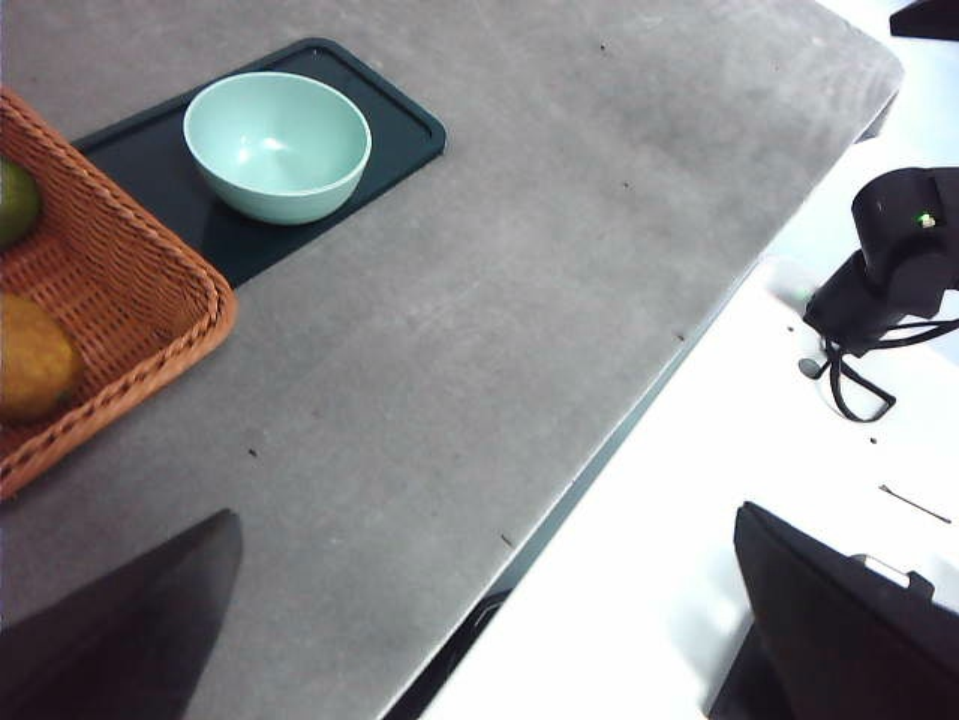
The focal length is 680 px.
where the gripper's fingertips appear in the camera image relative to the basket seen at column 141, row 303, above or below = below
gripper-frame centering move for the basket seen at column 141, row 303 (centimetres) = left by 21.1, down by 4.1
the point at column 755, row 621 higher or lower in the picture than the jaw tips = lower
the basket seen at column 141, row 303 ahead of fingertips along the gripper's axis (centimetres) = 29.3
